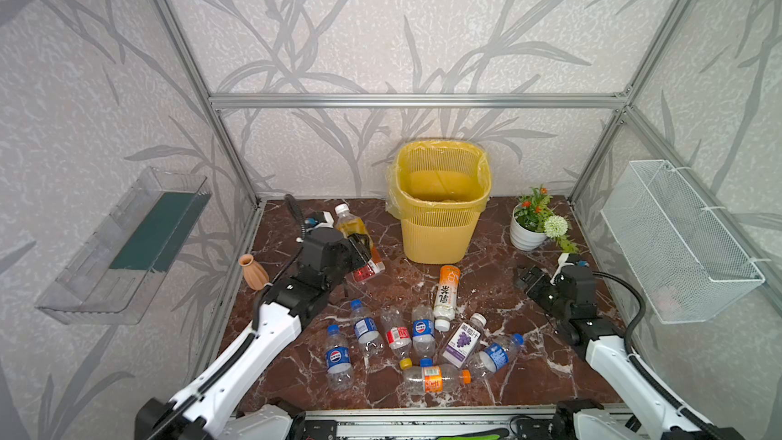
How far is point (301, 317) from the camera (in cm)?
53.0
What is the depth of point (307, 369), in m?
0.853
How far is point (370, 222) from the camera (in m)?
1.165
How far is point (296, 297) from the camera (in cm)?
54.3
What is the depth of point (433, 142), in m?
0.967
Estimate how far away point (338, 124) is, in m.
1.040
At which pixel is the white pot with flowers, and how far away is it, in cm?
(533, 221), 105.2 cm
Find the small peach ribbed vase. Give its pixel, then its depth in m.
(256, 277), 0.943 m
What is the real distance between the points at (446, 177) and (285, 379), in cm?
71.6
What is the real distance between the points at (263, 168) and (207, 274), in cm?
39.6
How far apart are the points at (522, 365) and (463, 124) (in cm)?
71.1
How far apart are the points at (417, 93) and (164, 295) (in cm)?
84.3
